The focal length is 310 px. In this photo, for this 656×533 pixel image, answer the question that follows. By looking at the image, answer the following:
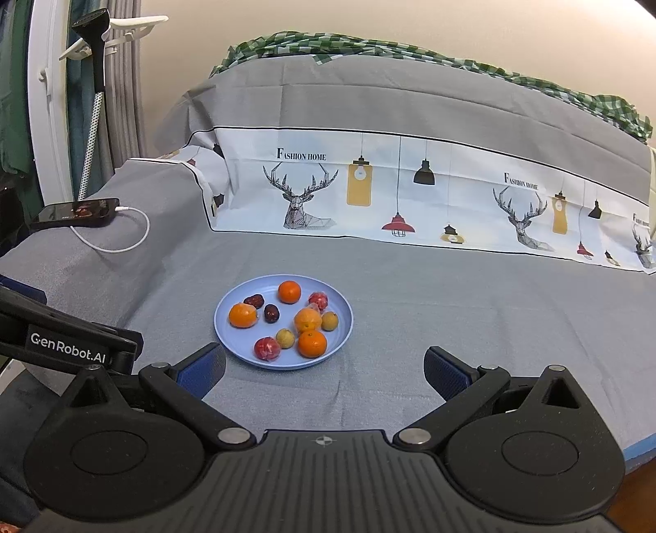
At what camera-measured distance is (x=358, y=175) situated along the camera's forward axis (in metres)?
0.751

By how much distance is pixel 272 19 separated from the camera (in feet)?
2.342

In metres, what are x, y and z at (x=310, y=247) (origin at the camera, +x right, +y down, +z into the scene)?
(-0.033, -0.060, 0.650)

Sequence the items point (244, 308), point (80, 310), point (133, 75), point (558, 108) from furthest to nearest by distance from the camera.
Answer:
point (133, 75) > point (558, 108) > point (244, 308) > point (80, 310)

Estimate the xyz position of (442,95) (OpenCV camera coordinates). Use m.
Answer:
(0.306, -0.471, 0.662)

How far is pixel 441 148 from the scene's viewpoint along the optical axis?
70.7 cm

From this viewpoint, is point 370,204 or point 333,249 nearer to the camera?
point 333,249

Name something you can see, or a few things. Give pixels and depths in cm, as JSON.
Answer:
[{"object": "black phone", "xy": [76, 213], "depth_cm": 35.2}]

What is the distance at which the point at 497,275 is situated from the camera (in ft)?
1.912

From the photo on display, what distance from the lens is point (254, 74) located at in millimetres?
696

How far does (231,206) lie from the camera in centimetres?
74.6

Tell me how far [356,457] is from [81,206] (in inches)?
21.19

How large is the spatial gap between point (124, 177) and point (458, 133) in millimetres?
809

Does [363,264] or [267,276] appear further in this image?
[363,264]

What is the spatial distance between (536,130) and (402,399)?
0.814 metres

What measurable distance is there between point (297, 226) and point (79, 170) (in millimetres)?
803

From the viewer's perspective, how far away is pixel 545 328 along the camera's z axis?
442 mm

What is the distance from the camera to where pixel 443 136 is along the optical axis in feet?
2.287
